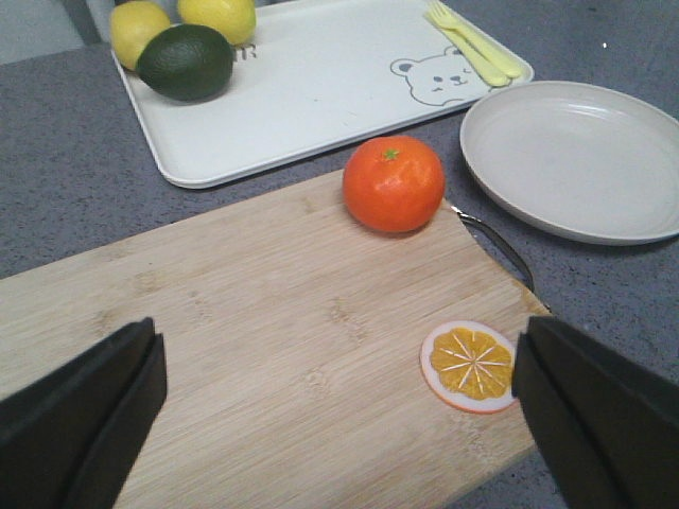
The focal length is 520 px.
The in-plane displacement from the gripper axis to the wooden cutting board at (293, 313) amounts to 3 cm left and 9 cm down.
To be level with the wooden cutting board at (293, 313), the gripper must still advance 19 cm.
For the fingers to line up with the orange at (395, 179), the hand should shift 4 cm right.
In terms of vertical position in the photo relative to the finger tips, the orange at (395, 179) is further up.
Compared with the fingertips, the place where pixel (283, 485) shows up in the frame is lower.
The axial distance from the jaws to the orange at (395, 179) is 23 cm.
